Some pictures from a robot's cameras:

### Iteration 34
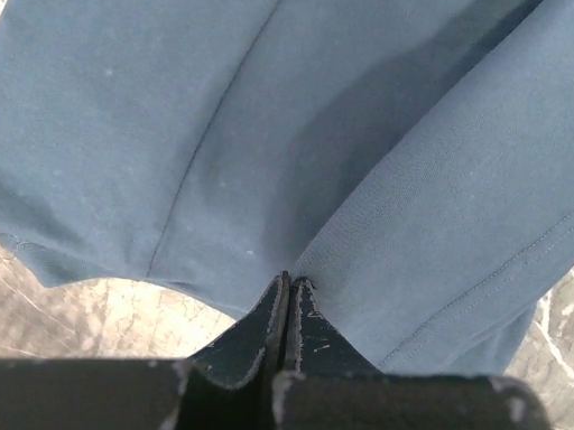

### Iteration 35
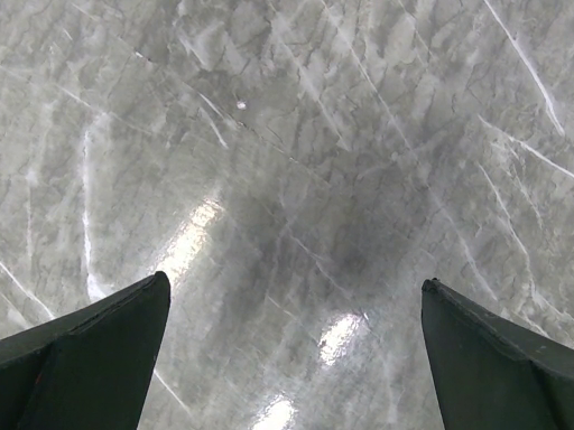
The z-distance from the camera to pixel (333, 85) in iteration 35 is 23.1 centimetres.
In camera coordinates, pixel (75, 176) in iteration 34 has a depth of 19.6 centimetres.
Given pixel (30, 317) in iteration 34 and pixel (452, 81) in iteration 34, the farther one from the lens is pixel (30, 317) in iteration 34.
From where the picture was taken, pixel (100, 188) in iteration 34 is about 19.8 centimetres away.
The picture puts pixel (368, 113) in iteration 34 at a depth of 18.5 centimetres.
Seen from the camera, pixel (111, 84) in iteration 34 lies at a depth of 18.5 centimetres.
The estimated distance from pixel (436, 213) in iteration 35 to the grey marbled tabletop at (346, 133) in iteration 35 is 6.4 centimetres.
